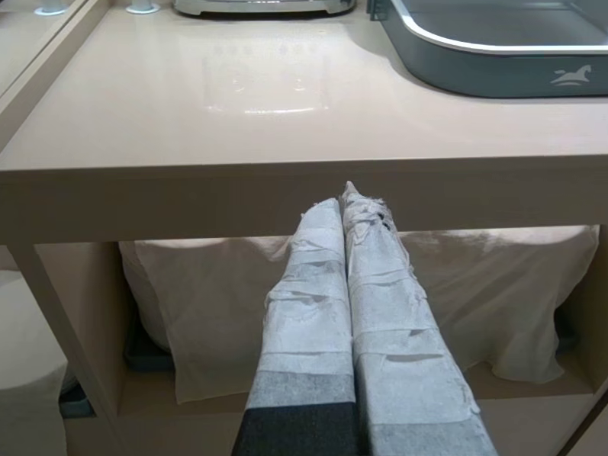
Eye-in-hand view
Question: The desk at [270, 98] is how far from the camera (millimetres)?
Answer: Maybe 578 millimetres.

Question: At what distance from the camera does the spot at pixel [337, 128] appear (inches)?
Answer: It's 20.7 inches away.

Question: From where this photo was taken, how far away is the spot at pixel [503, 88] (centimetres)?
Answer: The camera is 57.6 centimetres from the spot at pixel [503, 88].

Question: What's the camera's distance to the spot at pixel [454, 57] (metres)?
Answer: Depth: 0.567 metres.

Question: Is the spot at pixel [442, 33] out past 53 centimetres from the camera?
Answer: Yes.

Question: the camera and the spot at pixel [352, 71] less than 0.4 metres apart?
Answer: No.

